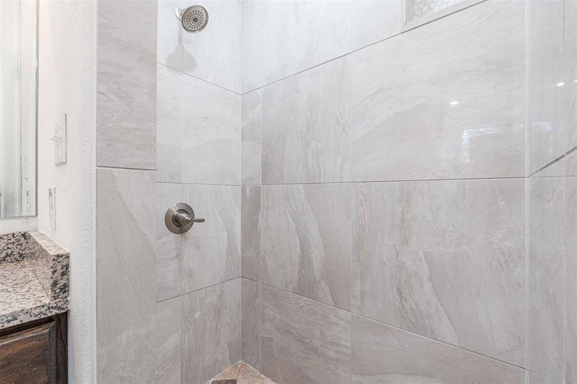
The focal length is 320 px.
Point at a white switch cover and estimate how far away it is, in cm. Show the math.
Location: (59, 142)
Edges: (58, 164), (63, 114)
Span in the image = sqrt((63 - 58)^2 + (164 - 114)^2) = 50 px
Real span: about 11.5 cm
Depth = focal length * real span / span in the image = 320 * 11.5 / 50 = 73.6 cm
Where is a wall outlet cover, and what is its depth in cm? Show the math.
Location: (52, 207)
Edges: (52, 187), (52, 229)
Span in the image = 229 - 187 = 42 px
Real span: about 11.1 cm
Depth = focal length * real span / span in the image = 320 * 11.1 / 42 = 84.6 cm
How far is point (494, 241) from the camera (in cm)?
71.5
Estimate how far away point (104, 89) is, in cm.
56.5
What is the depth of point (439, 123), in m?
0.79
